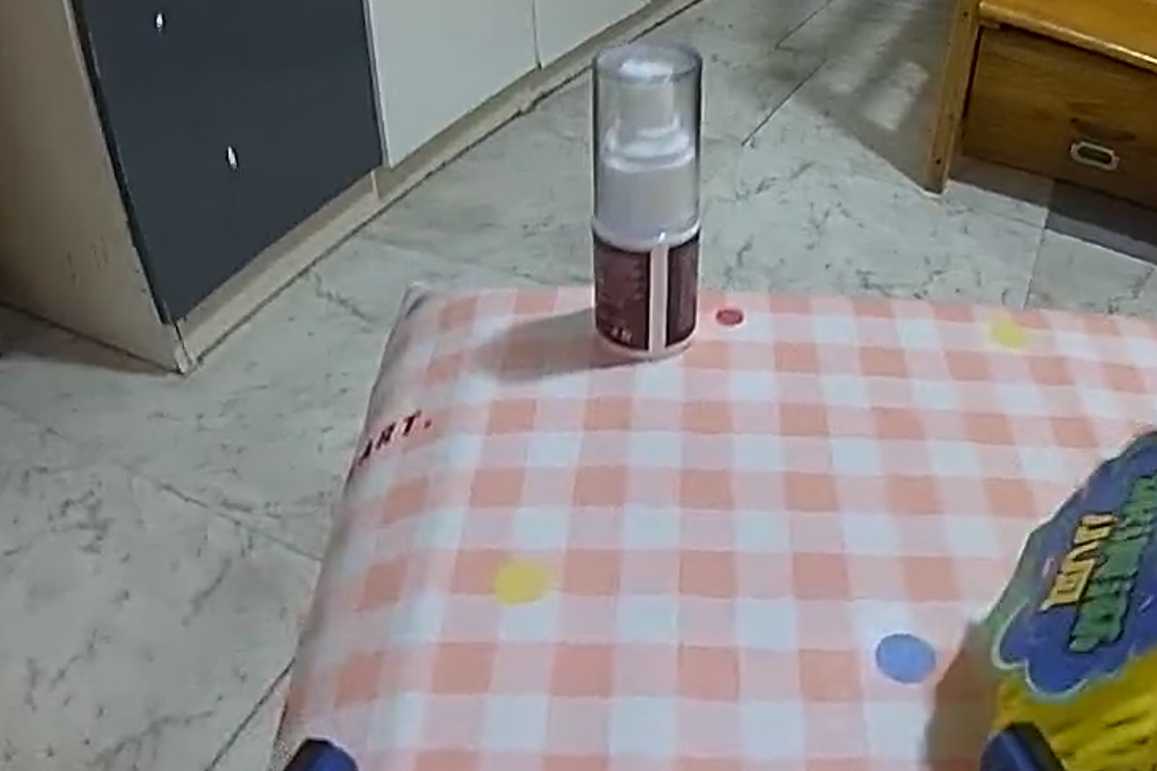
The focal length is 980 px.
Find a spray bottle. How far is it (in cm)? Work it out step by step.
Pixel: (648, 199)
Opposite edges: (592, 200), (700, 200)
Apparent size = 700 - 592 = 108 px
Real size ~ 3.2 cm
Distance from the camera = focal length * real size / apparent size = 980 * 3.2 / 108 = 29.0 cm
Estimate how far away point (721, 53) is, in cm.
164.0
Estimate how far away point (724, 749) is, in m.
0.216
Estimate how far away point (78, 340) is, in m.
1.015
